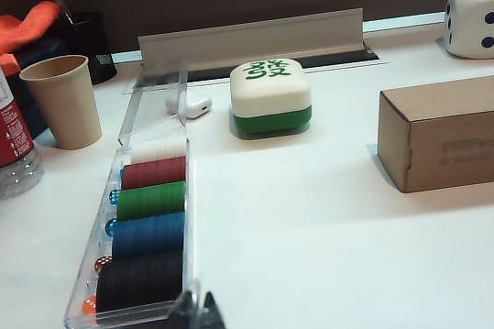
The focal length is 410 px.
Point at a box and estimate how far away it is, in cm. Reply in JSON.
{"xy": [450, 134], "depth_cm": 32.5}
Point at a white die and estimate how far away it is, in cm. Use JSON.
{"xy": [482, 13], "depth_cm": 53.8}
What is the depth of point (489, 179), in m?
0.346
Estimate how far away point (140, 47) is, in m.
0.701
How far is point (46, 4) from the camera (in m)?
0.649
